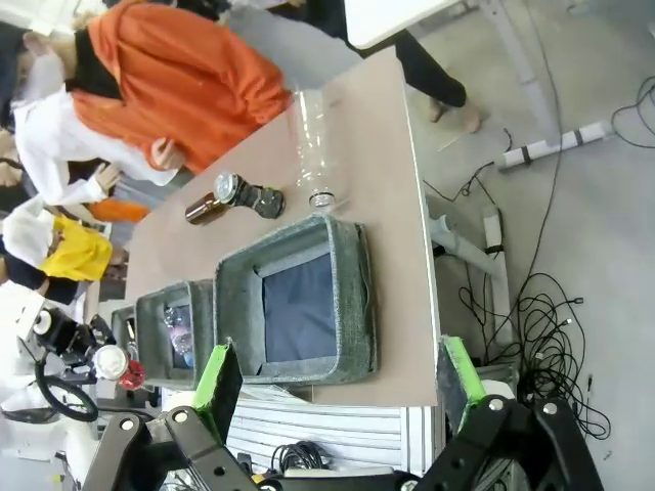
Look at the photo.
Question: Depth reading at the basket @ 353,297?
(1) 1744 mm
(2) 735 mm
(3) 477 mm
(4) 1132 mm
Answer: (3)

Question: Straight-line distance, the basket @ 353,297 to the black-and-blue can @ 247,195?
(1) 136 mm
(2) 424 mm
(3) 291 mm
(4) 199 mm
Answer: (3)

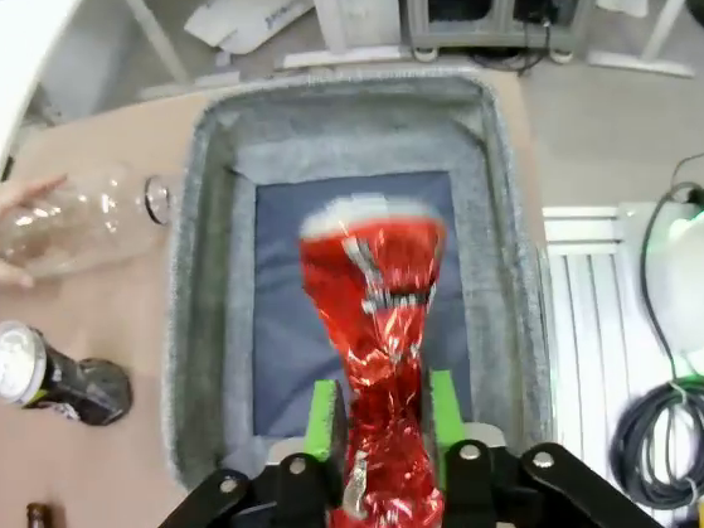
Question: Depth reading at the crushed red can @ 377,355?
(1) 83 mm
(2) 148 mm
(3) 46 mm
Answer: (2)

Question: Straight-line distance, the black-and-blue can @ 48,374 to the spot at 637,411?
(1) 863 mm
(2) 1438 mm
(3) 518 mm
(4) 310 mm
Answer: (3)

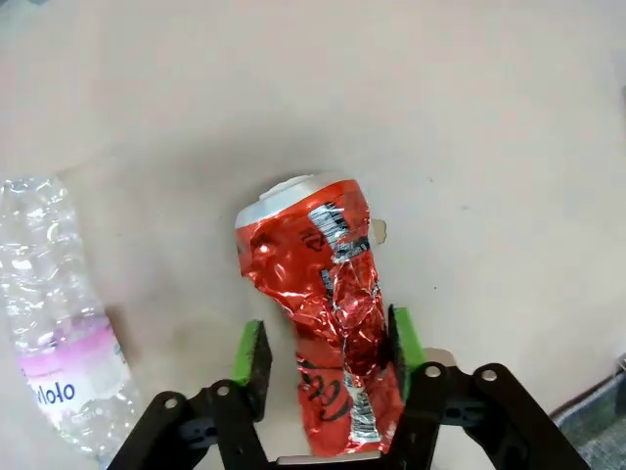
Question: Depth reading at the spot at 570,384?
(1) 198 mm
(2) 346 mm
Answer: (1)

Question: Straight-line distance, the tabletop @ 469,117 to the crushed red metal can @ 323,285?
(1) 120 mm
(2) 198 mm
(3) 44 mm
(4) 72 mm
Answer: (1)

